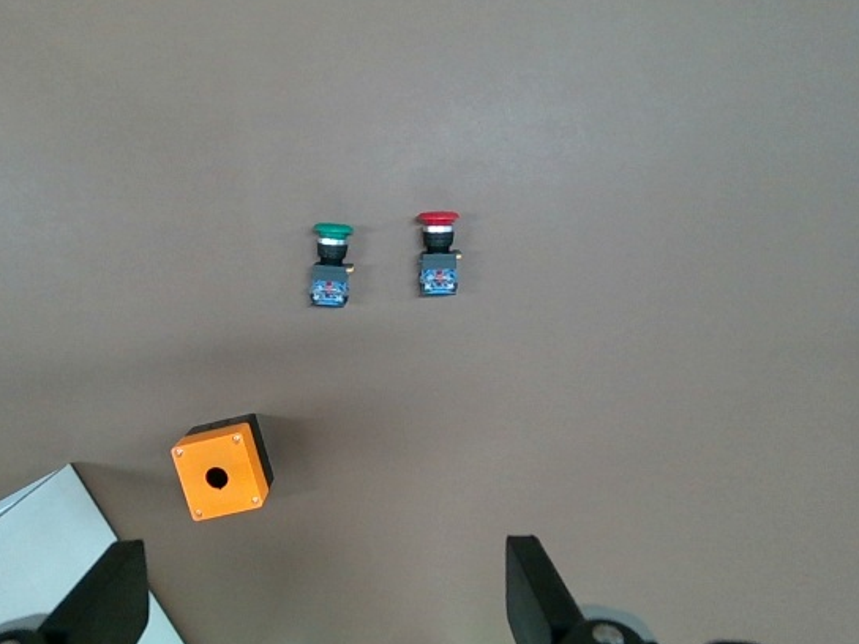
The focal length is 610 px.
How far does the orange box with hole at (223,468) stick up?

0.062 m.

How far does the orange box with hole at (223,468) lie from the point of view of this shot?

0.585 m.

